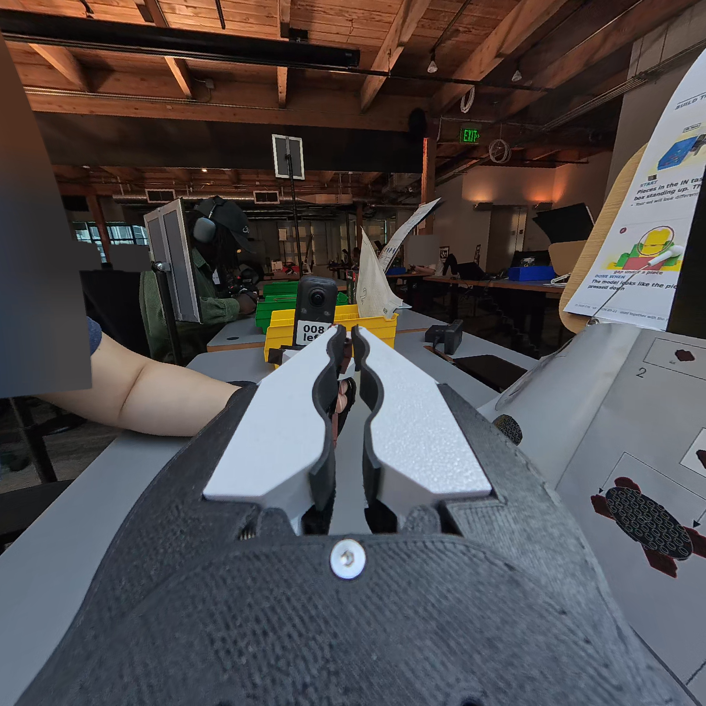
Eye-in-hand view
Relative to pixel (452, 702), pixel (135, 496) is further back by 27 cm.
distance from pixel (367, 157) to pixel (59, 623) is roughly 583 cm
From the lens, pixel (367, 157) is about 490 cm away.
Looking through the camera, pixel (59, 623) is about 20 cm away.
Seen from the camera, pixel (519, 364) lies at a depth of 61 cm.
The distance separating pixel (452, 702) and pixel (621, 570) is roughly 23 cm.
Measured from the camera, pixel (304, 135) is 461 cm away.
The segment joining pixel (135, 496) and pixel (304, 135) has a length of 559 cm.
